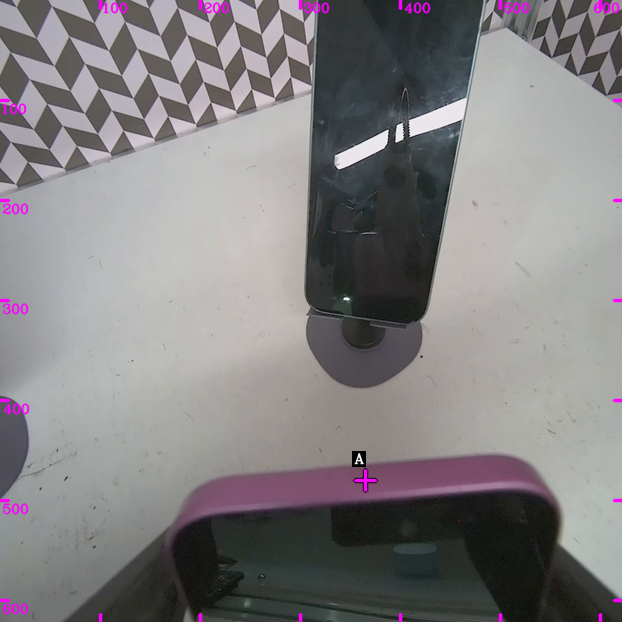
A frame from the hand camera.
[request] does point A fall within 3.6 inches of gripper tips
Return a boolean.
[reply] true
